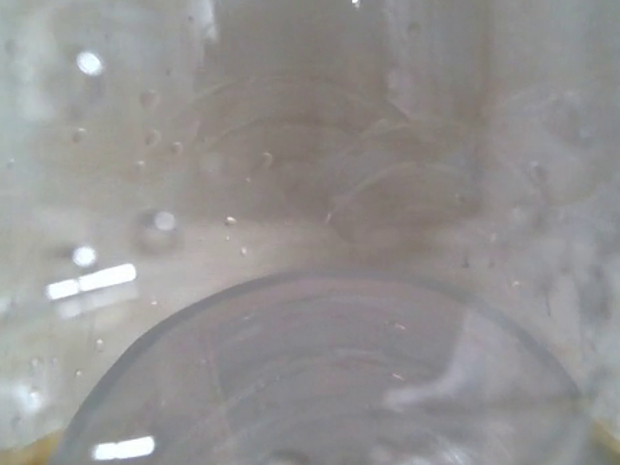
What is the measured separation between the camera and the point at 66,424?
0.498 ft

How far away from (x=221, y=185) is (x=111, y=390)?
6.4 cm

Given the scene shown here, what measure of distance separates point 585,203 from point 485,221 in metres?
0.024

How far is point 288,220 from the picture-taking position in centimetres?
13.1

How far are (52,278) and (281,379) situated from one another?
6.6 cm

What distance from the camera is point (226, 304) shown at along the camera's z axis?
0.137m

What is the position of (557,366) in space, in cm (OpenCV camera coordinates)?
(6.4, 3.4, 13.2)

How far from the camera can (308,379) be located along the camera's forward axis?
0.135m

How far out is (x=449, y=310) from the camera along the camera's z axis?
13.0 cm

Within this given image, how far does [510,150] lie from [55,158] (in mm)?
111

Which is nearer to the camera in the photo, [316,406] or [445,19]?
[445,19]

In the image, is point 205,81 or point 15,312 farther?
point 15,312

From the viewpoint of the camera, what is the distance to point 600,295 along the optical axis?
0.128 m

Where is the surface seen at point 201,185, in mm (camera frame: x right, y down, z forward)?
(-26, -12, 131)

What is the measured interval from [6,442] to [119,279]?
0.064m

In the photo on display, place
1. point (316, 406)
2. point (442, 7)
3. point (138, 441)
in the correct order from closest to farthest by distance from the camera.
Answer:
1. point (138, 441)
2. point (442, 7)
3. point (316, 406)

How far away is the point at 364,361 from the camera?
13.2 cm

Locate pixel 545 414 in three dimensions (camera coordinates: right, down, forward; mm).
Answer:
(61, 47, 132)

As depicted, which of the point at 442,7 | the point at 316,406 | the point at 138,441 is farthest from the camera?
the point at 316,406

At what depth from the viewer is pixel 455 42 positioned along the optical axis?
11.7 centimetres

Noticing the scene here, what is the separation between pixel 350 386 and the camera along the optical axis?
134 mm

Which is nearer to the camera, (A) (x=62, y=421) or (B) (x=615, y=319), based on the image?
(B) (x=615, y=319)
